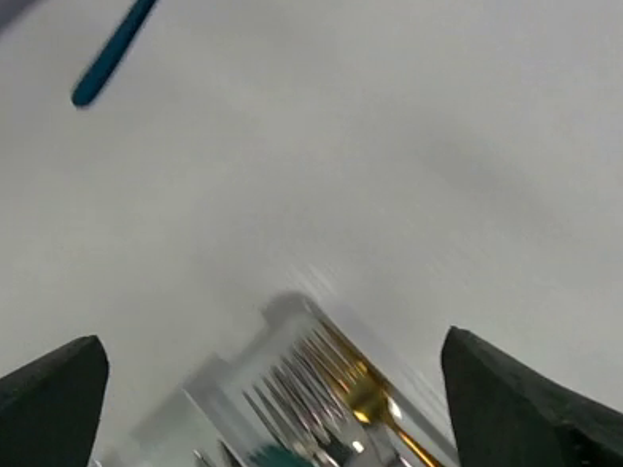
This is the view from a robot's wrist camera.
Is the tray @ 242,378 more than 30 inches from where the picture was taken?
no
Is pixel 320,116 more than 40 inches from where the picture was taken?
no
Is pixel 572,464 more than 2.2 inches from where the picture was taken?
yes
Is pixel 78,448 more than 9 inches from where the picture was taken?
no
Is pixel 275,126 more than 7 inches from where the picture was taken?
yes
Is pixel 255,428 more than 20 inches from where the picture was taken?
no
